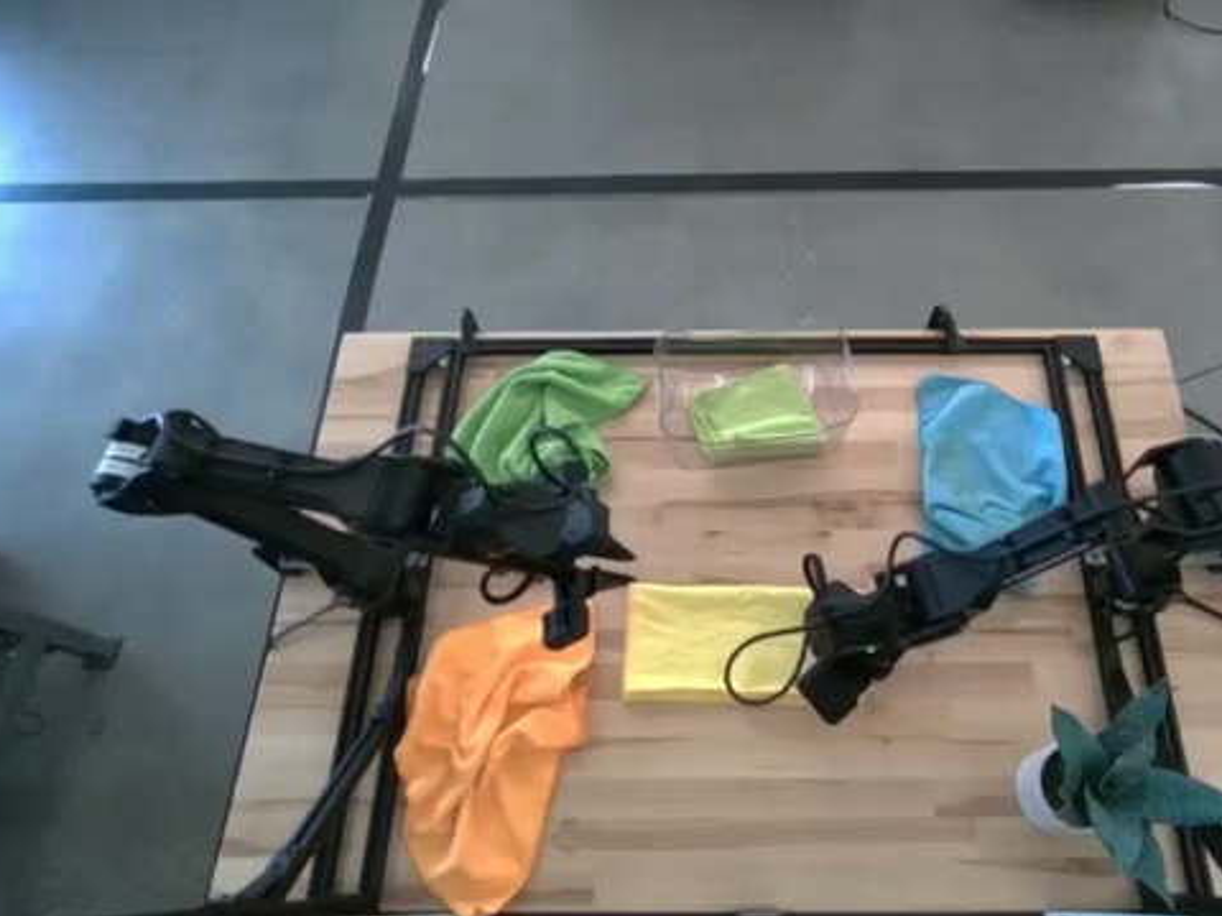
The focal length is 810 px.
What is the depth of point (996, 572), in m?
0.74
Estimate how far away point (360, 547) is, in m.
0.90
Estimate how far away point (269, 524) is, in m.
0.81
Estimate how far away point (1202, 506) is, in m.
0.66
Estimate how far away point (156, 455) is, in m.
0.66
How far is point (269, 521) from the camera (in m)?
0.81
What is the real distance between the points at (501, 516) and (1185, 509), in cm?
56.1
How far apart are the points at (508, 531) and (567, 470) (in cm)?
16.9
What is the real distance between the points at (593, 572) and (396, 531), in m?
0.19
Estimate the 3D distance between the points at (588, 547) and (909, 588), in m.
0.32
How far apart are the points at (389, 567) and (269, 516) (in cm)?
14.4
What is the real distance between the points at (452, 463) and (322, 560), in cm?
27.2
